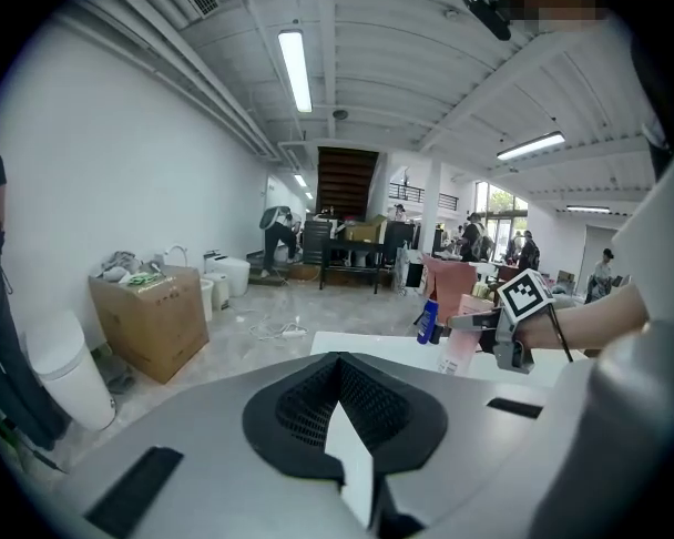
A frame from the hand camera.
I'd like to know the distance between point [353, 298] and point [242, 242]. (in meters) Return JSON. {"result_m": 2.424}
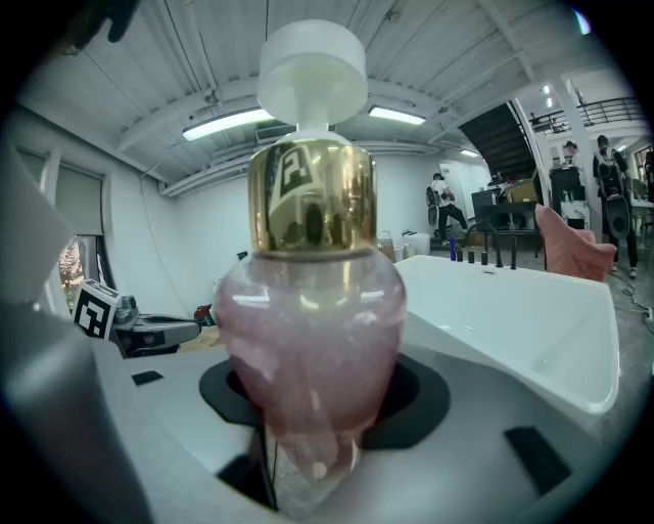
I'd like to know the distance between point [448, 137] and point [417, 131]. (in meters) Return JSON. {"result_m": 0.892}
